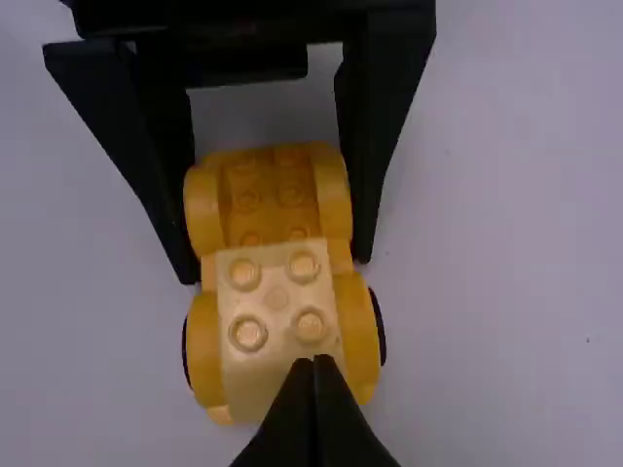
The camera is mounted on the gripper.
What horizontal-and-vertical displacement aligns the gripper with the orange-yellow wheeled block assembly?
left: 0.9 centimeters; up: 1.1 centimeters

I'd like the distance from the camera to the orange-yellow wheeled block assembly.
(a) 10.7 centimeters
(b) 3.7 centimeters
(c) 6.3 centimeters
a

